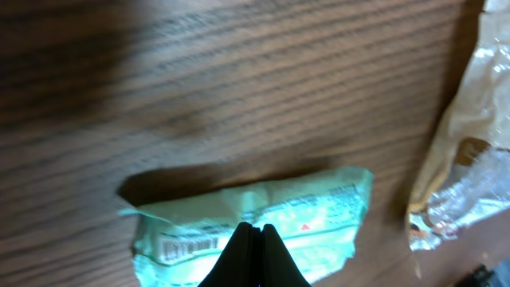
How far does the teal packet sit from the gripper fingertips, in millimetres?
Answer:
44 millimeters
